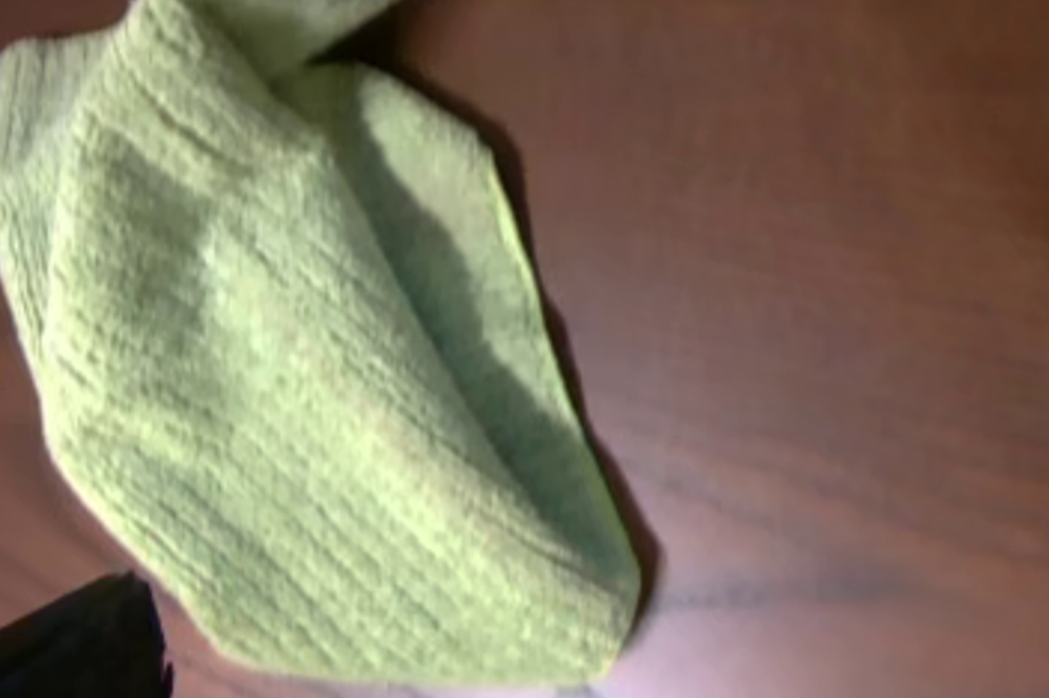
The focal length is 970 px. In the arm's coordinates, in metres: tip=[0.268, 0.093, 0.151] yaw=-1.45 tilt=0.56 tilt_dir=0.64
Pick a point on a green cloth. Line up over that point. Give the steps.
Green cloth: at (317, 439)
Going straight down, the gripper lands at: (806, 469)
Gap right in the image ≈ -0.127 m
Gap up in the image ≈ 0.005 m
Image right, in the arm's axes = (cos(yaw), sin(yaw)) = (cos(-1.45), sin(-1.45)) = (0.121, -0.993)
Image up, in the arm's axes = (-sin(yaw), cos(yaw)) = (0.993, 0.121)
Move = gap right × image right + gap up × image up = -0.127 × (0.121, -0.993) + 0.005 × (0.993, 0.121) = (-0.010, 0.127) m
Goal = tip + move = (0.268, 0.093) + (-0.010, 0.127) = (0.258, 0.220) m
Distance to move = √((-0.010)² + 0.127²) = 0.127 m
Already lined up (within 0.02 m)? 0.127 ≥ 0.02, so no
